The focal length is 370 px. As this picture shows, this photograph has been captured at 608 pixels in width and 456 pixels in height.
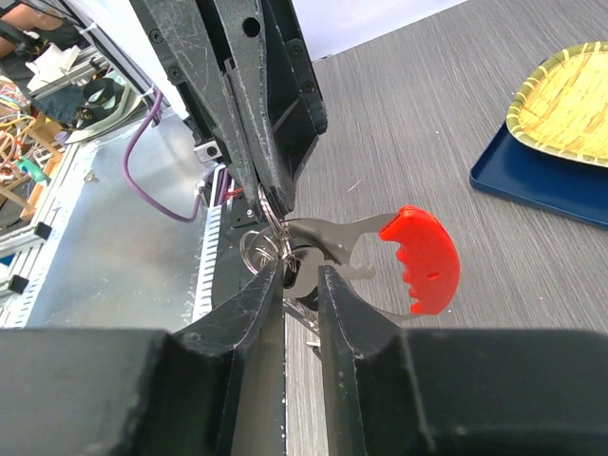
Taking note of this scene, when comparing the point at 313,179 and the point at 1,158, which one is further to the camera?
the point at 1,158

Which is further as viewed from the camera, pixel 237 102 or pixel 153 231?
pixel 153 231

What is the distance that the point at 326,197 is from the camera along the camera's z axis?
488mm

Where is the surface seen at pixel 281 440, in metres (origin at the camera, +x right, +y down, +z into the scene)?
(-0.022, 0.199, 0.346)

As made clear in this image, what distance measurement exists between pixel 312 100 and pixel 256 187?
0.260 feet

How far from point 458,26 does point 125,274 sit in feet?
2.084

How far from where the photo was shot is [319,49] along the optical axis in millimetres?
697

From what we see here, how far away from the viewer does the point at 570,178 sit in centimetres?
37.0

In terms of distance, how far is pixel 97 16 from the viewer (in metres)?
0.394

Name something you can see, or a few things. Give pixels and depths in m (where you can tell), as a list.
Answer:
- silver rings (258, 250)
- black key (293, 273): 0.155 m

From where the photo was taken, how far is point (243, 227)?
1.680ft

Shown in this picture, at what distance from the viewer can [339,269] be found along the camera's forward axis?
6.29 inches

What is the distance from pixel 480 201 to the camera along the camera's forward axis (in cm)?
39.7

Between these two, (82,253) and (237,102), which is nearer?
(237,102)

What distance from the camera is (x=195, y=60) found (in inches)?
6.15

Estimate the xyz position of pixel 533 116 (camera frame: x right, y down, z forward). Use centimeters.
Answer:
(24.9, -12.1, 40.2)

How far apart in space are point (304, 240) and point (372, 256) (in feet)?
0.903

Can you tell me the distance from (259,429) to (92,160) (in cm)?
88.3
